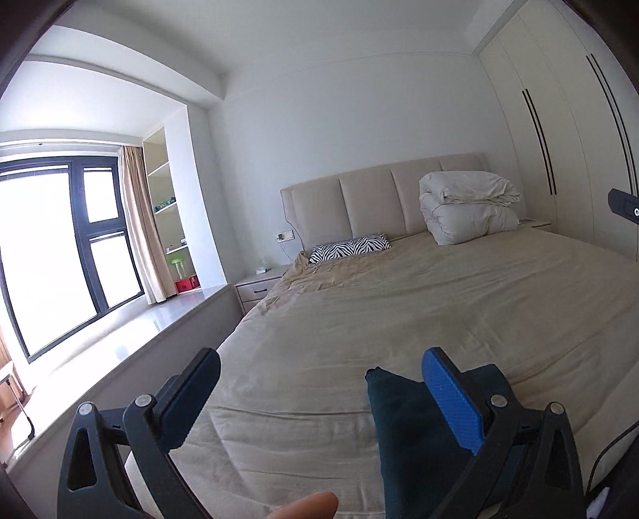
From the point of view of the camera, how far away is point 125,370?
0.93 m

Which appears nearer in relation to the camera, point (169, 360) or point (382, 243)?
point (169, 360)

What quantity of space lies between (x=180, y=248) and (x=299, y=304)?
1.79 meters

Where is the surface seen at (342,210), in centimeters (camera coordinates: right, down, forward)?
(19.6, -56.0, 207.4)

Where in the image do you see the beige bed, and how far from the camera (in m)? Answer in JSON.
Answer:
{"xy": [399, 319], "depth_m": 0.744}

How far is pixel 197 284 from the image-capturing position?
7.682 ft

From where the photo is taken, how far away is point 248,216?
2411 mm

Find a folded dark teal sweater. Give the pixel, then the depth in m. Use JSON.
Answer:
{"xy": [415, 439], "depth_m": 0.300}

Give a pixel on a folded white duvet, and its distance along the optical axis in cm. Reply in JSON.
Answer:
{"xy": [467, 208], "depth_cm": 129.2}

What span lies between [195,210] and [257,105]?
1.26 m

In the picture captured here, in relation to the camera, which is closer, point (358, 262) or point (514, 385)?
point (514, 385)

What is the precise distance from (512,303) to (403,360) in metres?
0.42

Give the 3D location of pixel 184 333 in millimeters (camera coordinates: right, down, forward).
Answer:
(-953, 412, 1493)

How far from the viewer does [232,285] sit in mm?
2250

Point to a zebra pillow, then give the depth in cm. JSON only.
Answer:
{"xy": [352, 248], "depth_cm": 185.9}

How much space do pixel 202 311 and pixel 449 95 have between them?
3042 millimetres

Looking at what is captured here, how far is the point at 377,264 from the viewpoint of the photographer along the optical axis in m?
1.47

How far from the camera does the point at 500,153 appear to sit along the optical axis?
1753 millimetres

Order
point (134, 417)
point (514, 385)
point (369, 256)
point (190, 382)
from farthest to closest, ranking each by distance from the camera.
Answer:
point (369, 256) → point (514, 385) → point (190, 382) → point (134, 417)

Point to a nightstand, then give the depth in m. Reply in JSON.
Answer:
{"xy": [260, 283], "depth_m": 2.095}

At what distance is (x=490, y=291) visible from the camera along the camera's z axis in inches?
27.95

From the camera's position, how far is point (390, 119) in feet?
6.22
